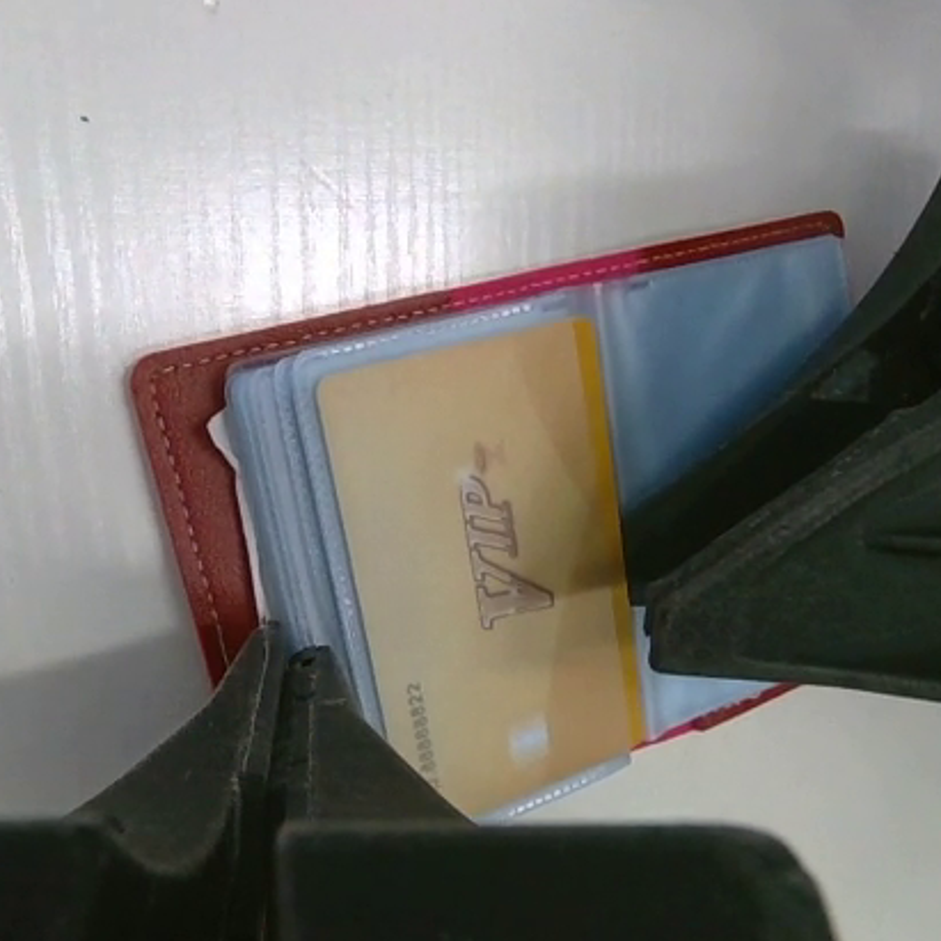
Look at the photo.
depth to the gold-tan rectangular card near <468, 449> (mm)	155
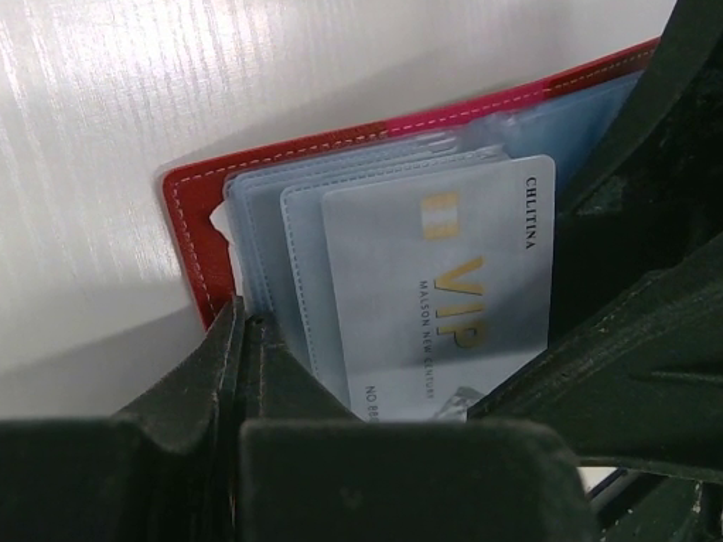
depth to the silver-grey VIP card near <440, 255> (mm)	134
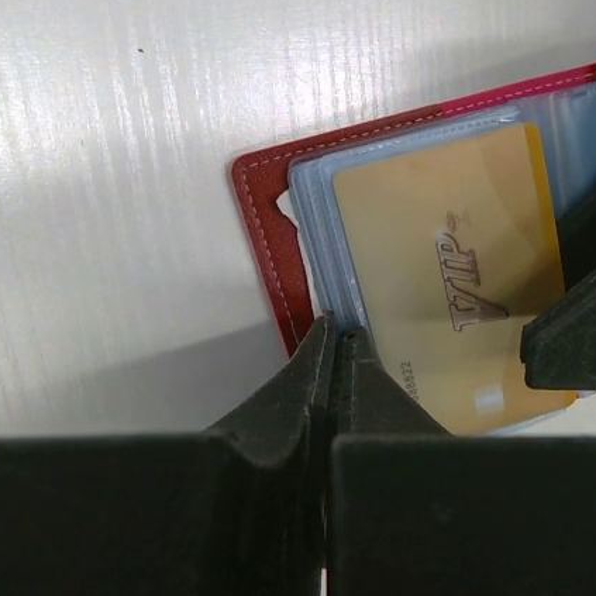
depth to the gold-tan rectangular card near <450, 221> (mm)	147
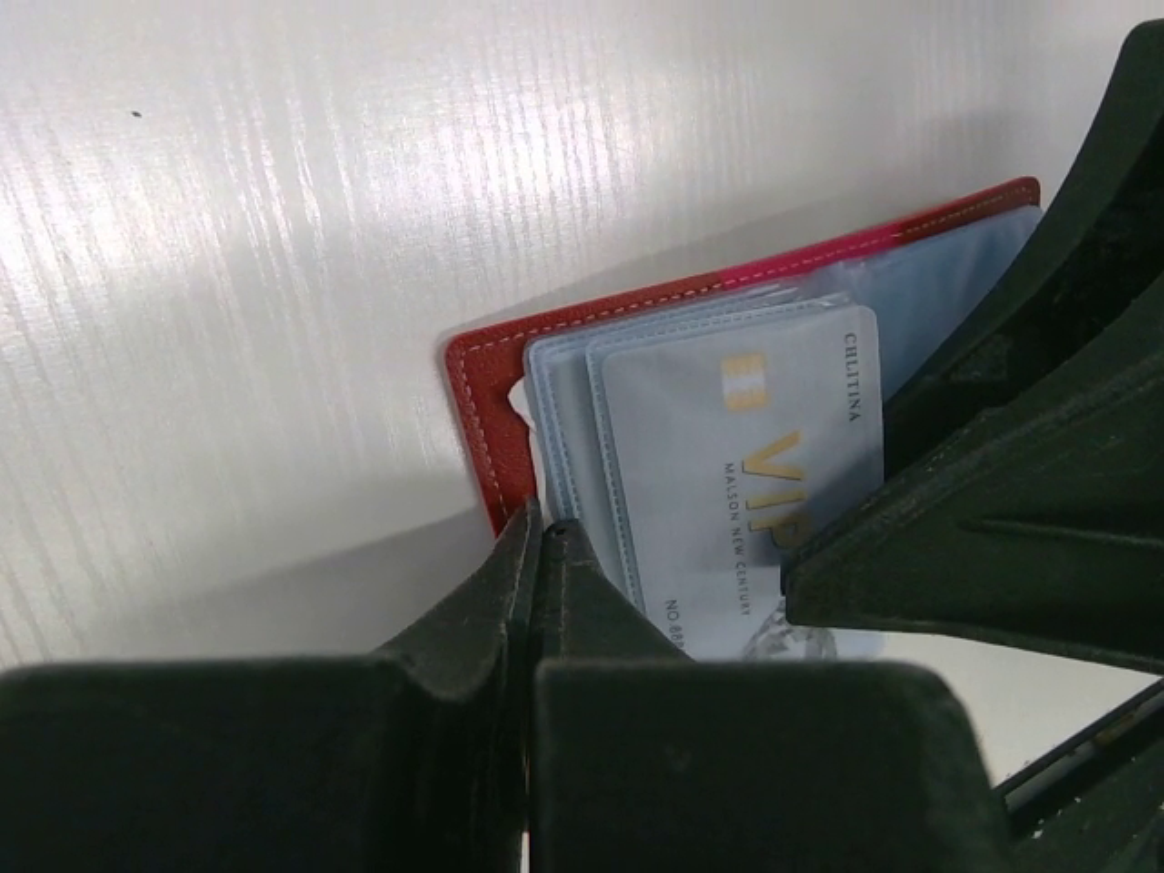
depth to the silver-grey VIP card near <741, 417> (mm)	141
